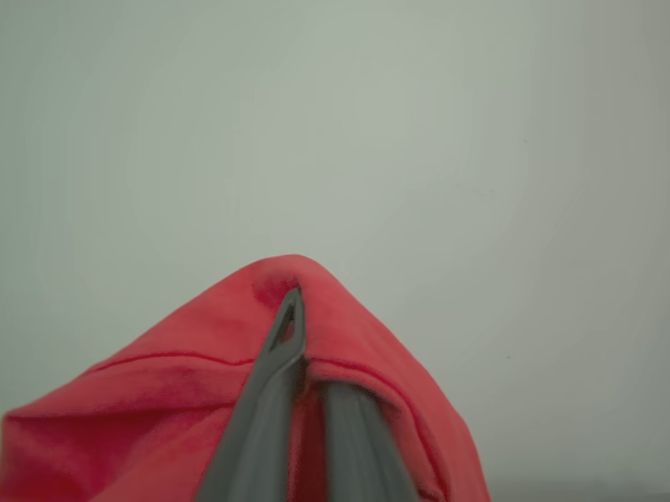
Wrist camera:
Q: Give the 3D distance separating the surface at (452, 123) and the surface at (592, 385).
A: About 0.559 meters, straight-line.
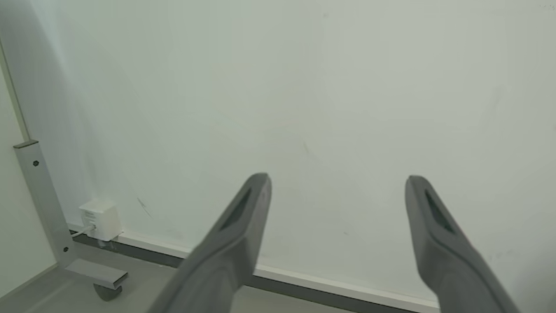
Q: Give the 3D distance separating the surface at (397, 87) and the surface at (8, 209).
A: About 0.828 meters, straight-line.
